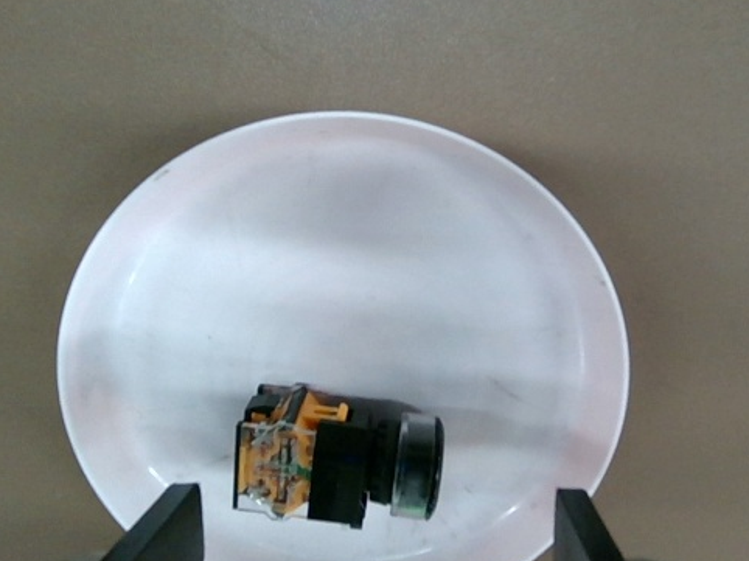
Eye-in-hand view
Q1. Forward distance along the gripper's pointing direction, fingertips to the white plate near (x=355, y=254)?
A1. 0.045 m

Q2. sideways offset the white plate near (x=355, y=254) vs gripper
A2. left: 0.012 m

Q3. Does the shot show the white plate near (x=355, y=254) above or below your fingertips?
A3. above

